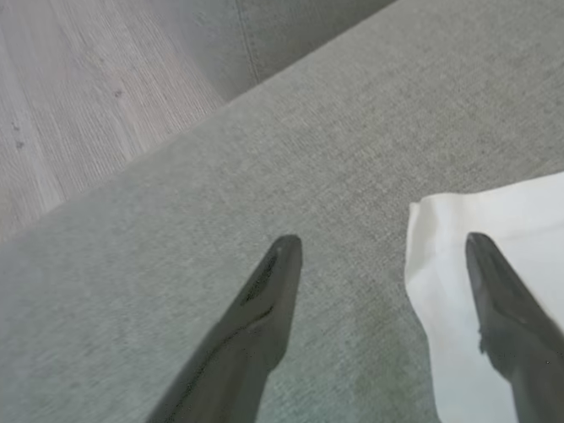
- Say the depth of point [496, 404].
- approximately 4.1 inches
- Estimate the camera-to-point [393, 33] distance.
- approximately 6.8 inches
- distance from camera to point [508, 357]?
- approximately 2.8 inches
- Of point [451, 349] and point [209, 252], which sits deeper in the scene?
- point [209, 252]
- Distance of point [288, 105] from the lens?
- approximately 6.8 inches
